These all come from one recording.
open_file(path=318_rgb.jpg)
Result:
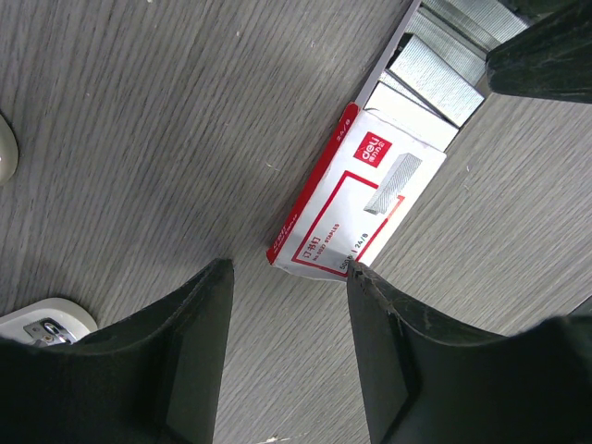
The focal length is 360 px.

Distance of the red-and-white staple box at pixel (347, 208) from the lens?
I'd estimate 13.4 cm.
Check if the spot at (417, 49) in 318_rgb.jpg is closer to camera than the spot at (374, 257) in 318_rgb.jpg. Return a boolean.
True
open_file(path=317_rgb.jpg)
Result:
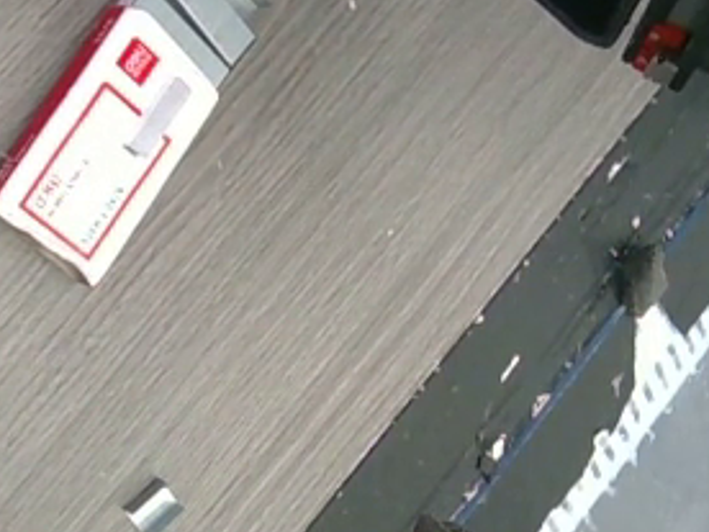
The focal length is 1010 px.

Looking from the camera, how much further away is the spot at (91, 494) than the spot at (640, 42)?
Just about 4.6 cm.
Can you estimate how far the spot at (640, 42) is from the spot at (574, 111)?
It's about 16.1 cm.
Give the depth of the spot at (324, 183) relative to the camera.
It's 34.7 cm away.
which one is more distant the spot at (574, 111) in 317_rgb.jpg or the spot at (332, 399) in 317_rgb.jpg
The farther one is the spot at (574, 111) in 317_rgb.jpg.
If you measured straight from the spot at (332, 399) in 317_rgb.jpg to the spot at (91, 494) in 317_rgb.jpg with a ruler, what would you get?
9.8 cm
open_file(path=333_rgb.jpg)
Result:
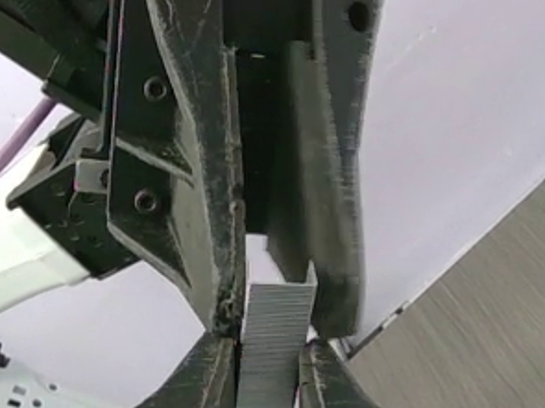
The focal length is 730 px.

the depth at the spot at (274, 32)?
It's roughly 19.0 cm from the lens.
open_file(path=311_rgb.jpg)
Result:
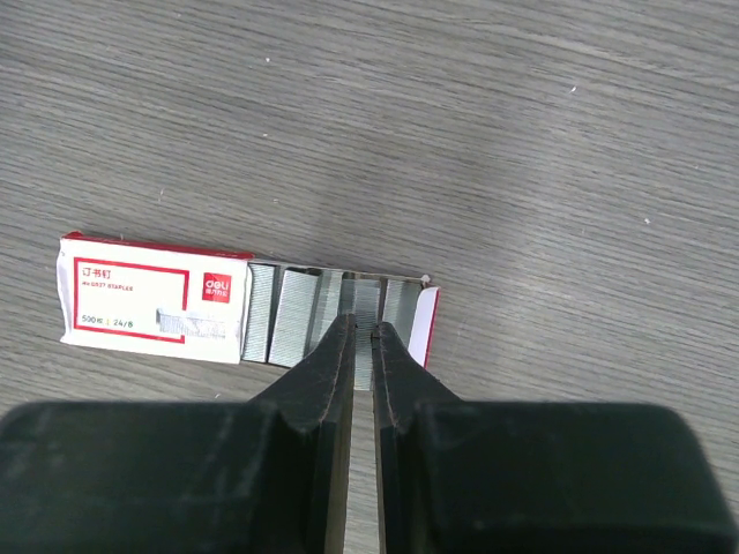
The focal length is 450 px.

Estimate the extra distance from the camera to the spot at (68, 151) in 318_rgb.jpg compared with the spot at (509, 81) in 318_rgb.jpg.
Something like 3.1 cm.
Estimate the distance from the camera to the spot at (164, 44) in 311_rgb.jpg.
15.9 cm.
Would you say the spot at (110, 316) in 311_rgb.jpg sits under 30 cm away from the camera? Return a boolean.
True
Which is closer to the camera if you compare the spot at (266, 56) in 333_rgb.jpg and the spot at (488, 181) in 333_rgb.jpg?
The spot at (266, 56) in 333_rgb.jpg sits closer.
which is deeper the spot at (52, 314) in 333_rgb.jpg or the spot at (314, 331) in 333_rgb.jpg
The spot at (52, 314) in 333_rgb.jpg sits farther back.
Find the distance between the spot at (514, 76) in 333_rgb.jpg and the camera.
About 73.1 cm from the camera.
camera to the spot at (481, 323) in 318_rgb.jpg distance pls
20.0 cm from the camera.
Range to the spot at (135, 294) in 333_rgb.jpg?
I'd say 79.4 cm.
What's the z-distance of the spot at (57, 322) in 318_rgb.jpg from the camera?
Approximately 14.6 cm.
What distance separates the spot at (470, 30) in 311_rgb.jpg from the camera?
Its depth is about 15.4 cm.
